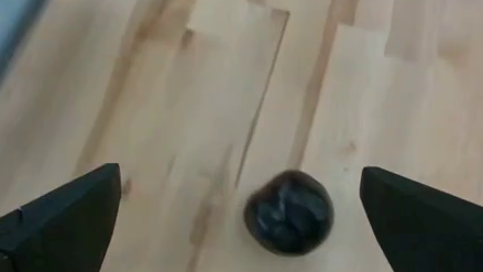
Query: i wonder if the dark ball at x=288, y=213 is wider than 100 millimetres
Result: no
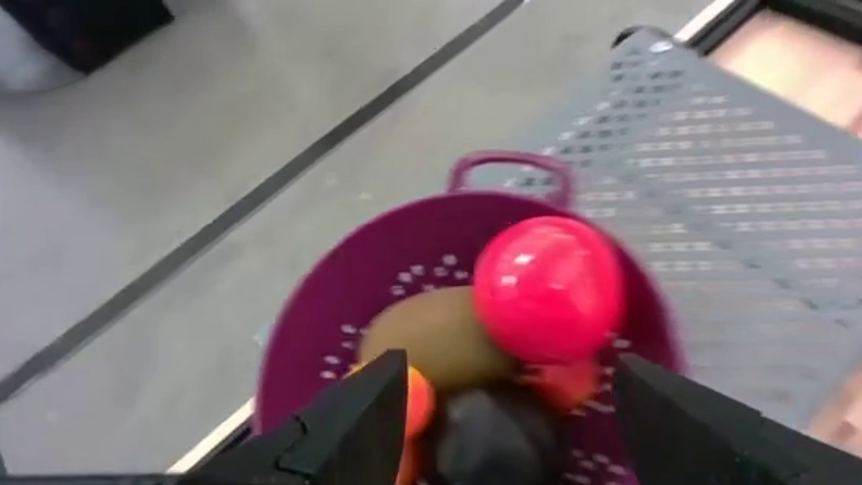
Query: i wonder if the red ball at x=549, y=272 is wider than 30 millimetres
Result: yes
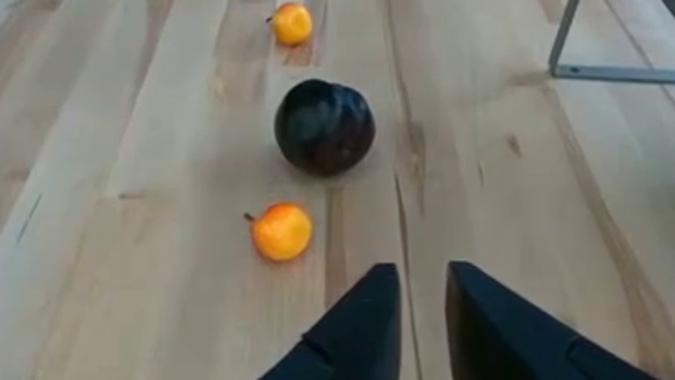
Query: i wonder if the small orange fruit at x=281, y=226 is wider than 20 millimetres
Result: yes
